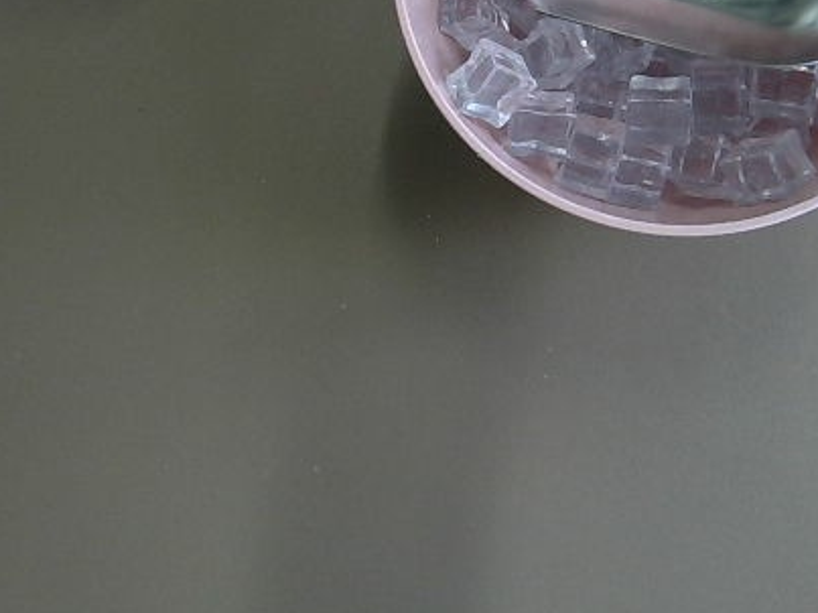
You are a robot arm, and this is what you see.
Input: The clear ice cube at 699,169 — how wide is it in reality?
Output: 2.0 centimeters.
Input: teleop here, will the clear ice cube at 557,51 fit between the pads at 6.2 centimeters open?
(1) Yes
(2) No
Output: 1
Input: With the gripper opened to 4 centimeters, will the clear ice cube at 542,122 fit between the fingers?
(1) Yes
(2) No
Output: 1
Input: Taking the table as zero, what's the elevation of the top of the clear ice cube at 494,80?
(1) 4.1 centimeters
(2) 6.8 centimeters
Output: 2
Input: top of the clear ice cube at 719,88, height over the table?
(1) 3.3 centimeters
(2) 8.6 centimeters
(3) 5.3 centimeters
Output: 3
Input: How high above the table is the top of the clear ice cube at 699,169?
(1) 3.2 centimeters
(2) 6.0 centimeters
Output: 2
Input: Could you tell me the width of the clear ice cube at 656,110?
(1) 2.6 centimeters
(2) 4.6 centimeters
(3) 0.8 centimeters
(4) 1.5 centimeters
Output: 1
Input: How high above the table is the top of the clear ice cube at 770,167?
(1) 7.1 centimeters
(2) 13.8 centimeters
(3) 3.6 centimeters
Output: 1
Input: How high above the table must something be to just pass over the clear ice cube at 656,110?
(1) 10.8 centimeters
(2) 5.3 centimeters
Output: 2
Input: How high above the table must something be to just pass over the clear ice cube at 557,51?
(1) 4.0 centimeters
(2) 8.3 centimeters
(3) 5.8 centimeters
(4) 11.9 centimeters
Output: 3
